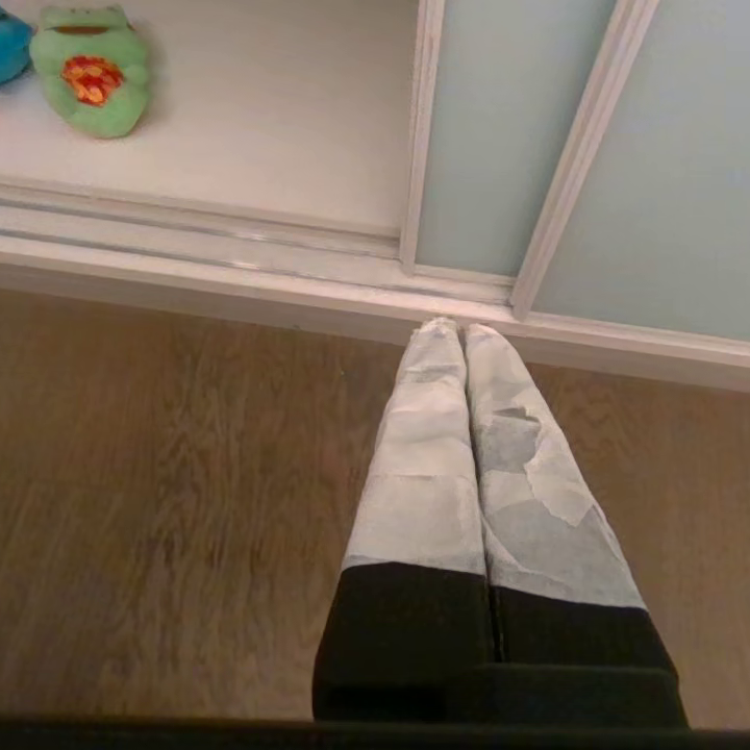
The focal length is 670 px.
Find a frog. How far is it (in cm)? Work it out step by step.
Location: (89, 50)
Edge pixels: (38, 73), (148, 71)
Size in the image = √((148 - 38)² + (73 - 71)²) = 110 px
True size ≈ 13.0 cm
Distance = focal length × true size / size in the image = 670 × 13.0 / 110 = 79.2 cm
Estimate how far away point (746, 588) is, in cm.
74.5
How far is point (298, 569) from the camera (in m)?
0.718
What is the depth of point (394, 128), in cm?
87.1
